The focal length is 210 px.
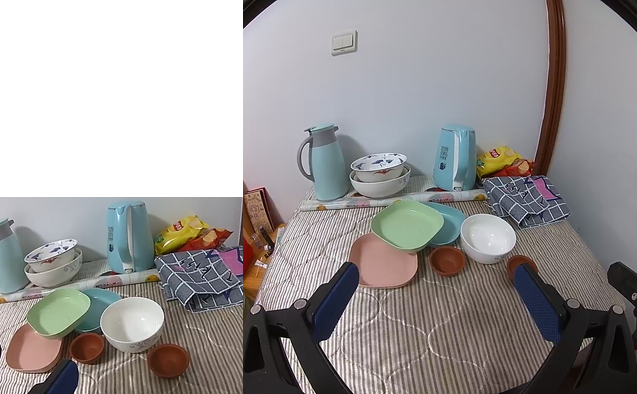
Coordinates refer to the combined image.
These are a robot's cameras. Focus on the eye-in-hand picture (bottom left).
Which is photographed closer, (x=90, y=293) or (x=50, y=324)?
(x=50, y=324)

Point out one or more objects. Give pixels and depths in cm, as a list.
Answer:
- green plate [58, 313]: 49.3 cm
- pink plate [32, 351]: 45.3 cm
- blue plate [101, 301]: 54.8 cm
- white bowl [132, 322]: 45.0 cm

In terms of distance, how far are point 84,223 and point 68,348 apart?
1.438 feet

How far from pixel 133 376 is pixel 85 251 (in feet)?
1.709

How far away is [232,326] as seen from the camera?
0.413 meters

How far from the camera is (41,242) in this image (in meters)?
0.736

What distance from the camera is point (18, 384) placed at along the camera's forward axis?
38.9 centimetres

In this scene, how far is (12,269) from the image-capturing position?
651 mm

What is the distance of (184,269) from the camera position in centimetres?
52.7

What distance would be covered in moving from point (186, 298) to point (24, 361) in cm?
39.1

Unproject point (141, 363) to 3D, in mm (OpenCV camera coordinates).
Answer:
(34, 127, 388)

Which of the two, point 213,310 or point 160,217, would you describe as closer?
point 213,310

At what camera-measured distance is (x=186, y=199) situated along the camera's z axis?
0.648 metres

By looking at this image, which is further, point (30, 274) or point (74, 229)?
point (74, 229)

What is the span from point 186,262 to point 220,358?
0.271m

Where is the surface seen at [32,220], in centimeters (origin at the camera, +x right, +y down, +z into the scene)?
(-33.3, -26.5, 69.0)

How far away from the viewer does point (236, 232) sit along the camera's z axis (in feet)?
2.303

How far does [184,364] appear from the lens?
342mm
